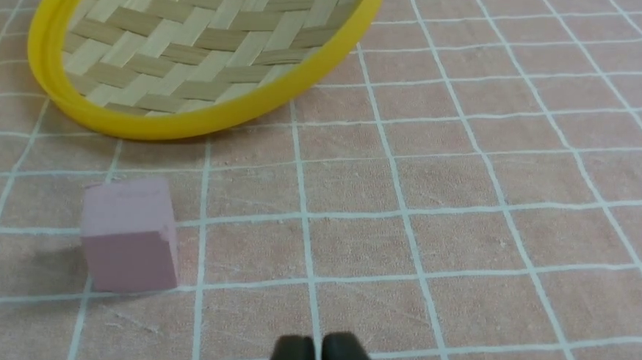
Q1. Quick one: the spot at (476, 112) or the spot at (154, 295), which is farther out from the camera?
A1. spot at (476, 112)

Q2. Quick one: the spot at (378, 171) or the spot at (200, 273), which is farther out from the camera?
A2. spot at (378, 171)

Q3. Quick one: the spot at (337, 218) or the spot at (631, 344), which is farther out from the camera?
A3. spot at (337, 218)

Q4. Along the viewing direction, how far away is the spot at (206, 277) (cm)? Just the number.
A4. 29.0

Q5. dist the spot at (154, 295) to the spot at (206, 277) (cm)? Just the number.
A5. 2.4

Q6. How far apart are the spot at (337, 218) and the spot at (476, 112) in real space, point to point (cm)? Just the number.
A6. 12.3

